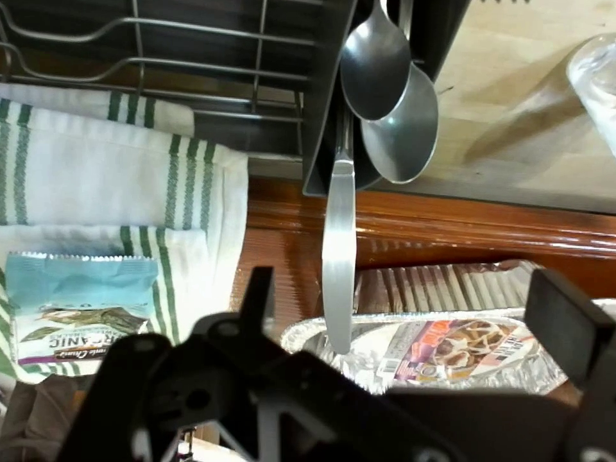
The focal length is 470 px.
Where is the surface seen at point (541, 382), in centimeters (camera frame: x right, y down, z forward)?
(23.2, 15.0, 46.6)

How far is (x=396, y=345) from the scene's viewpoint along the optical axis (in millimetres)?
477

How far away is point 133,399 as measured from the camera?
9.0 cm

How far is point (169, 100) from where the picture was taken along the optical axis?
0.359 meters

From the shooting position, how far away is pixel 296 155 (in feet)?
1.116

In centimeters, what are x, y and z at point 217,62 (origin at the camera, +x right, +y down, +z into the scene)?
(-6.8, -12.6, 35.3)

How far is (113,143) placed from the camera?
0.992 ft

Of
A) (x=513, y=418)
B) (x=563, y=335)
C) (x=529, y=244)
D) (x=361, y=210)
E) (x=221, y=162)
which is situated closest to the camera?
(x=513, y=418)

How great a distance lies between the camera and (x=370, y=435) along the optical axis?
7.3 cm

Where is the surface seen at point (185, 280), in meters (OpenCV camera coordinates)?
(-0.095, 0.039, 0.365)

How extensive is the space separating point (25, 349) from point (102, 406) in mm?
306

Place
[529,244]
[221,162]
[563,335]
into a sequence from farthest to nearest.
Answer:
[529,244]
[221,162]
[563,335]

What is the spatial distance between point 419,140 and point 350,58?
0.178ft

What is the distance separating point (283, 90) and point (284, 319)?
0.214 meters

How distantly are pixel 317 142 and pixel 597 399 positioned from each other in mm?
217

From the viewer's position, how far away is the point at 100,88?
34.1 centimetres

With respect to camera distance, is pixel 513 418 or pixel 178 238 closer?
pixel 513 418

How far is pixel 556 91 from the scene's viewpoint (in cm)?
45.4

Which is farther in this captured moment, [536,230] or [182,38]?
[536,230]

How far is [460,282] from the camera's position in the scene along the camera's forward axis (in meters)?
0.374

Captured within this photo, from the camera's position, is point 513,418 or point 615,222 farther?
point 615,222

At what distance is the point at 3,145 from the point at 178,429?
0.840ft

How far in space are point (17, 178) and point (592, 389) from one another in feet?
1.043
